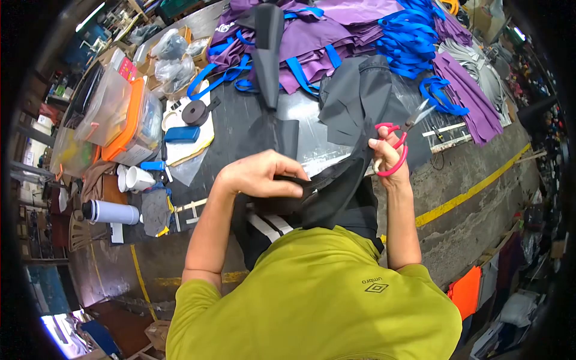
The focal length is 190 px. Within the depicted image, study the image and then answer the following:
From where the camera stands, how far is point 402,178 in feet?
1.064

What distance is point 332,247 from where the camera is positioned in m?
0.351

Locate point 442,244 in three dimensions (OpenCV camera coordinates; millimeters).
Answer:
(1283, 508, 1121)

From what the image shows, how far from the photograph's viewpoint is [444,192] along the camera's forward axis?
121.0 cm

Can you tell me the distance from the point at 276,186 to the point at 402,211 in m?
0.278

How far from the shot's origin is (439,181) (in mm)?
1226

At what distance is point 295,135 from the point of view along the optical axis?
1.748 ft

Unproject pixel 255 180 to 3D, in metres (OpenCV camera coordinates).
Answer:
(-0.060, -0.007, 0.297)

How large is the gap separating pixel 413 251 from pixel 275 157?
380mm

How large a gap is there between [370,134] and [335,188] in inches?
5.65

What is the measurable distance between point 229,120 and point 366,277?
1.990 ft

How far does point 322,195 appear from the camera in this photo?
42.1 cm

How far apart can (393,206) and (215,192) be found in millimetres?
364

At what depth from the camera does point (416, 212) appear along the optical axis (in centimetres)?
123.2

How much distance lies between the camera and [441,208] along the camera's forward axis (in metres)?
1.175

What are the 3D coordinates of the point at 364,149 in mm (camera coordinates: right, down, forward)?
(139, -67, 335)

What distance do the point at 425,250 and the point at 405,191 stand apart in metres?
1.278

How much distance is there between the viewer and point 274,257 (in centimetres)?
34.1
